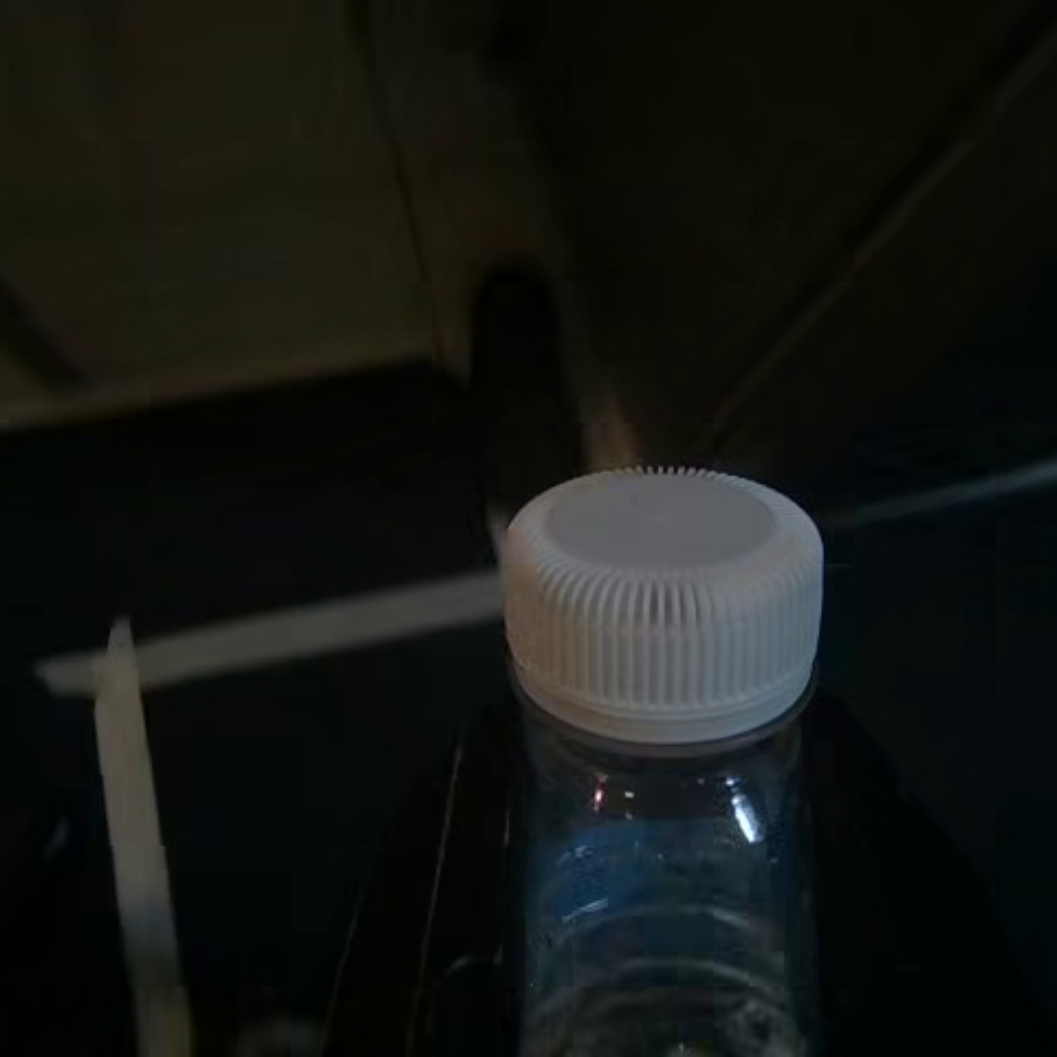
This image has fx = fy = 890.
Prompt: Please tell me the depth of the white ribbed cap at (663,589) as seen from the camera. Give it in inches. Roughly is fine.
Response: I'd say 3 in.

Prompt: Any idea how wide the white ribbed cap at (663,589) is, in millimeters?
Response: Somewhere near 27 mm.

